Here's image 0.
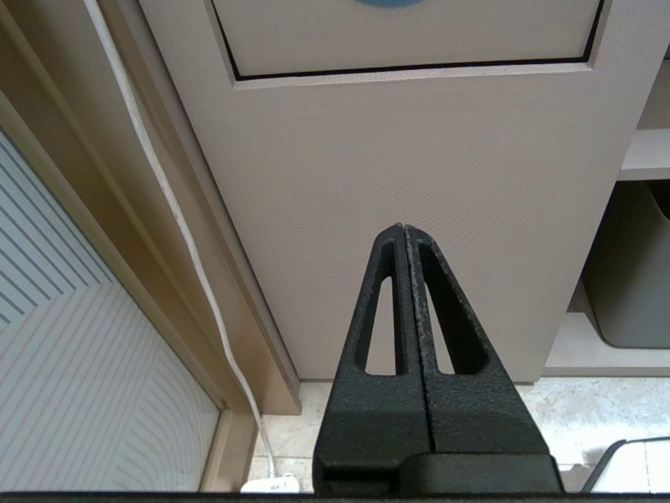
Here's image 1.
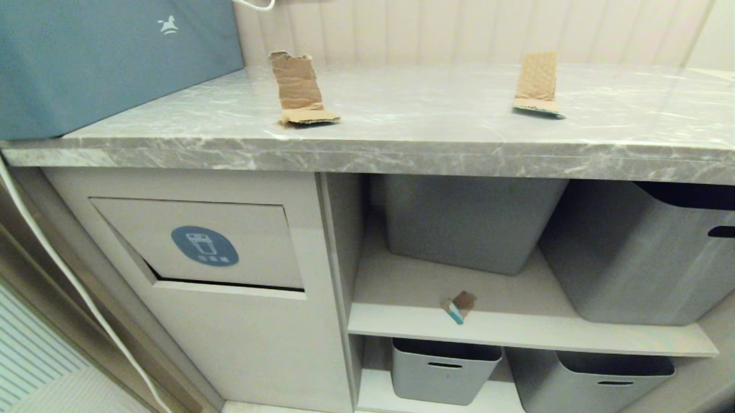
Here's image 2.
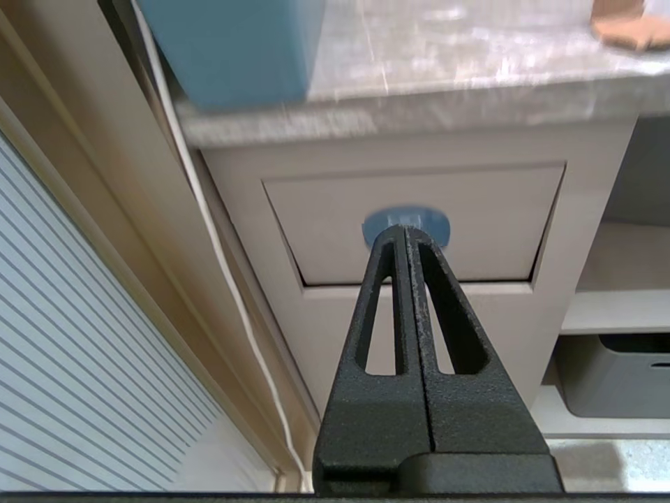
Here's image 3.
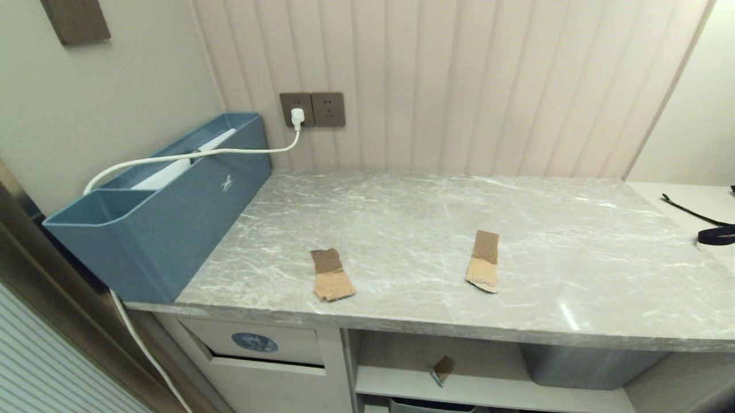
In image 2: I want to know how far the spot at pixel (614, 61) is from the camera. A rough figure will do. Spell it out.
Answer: Thirty-three centimetres
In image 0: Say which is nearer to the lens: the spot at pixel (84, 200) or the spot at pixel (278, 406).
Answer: The spot at pixel (84, 200)
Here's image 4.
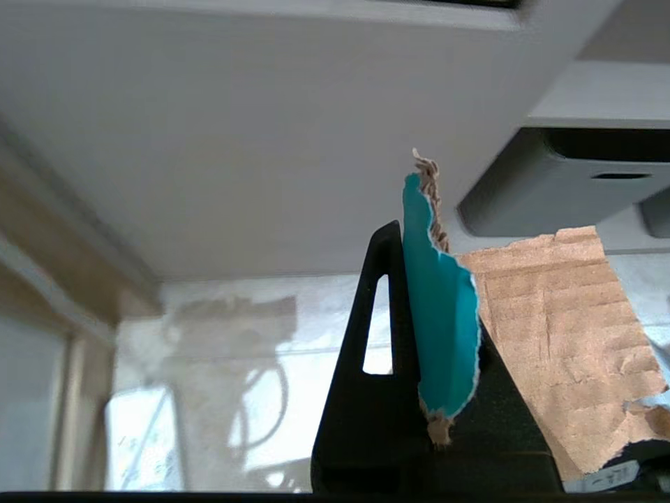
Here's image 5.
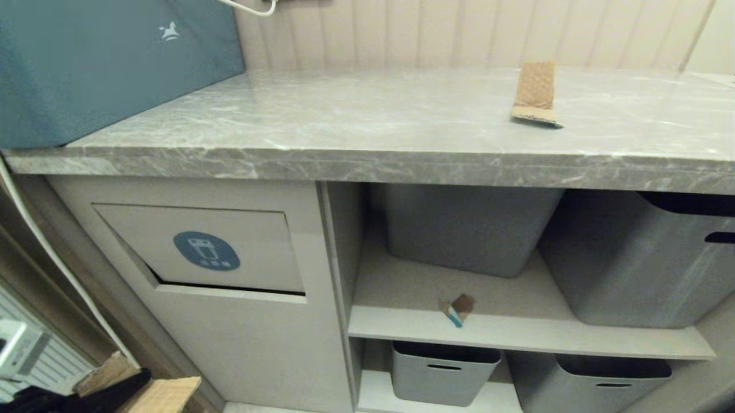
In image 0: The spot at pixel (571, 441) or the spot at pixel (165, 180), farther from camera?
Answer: The spot at pixel (571, 441)
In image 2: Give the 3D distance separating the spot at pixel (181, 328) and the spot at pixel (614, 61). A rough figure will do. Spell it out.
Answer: Fifty centimetres
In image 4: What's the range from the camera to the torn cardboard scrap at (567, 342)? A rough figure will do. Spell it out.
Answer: Ten centimetres
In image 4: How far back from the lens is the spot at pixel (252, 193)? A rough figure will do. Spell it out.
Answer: Forty-six centimetres
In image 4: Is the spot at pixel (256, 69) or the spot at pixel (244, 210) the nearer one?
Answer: The spot at pixel (256, 69)
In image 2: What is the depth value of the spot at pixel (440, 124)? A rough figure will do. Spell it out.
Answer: Thirty-six centimetres
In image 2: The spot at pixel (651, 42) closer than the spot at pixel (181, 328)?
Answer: Yes
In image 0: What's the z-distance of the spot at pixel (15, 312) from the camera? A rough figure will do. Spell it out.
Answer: Thirty-five centimetres
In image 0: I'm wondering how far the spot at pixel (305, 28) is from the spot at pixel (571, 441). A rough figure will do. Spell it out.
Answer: Sixty-seven centimetres
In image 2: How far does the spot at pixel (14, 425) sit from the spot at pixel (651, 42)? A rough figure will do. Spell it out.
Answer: Fifty-six centimetres
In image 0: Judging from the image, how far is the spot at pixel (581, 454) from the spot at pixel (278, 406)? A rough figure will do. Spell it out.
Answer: Forty-eight centimetres
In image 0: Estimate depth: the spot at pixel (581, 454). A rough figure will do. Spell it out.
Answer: Sixty-five centimetres
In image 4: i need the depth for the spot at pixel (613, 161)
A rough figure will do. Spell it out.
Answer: Fifty-two centimetres
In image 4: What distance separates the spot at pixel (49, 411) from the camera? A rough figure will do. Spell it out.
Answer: Fifty-six centimetres
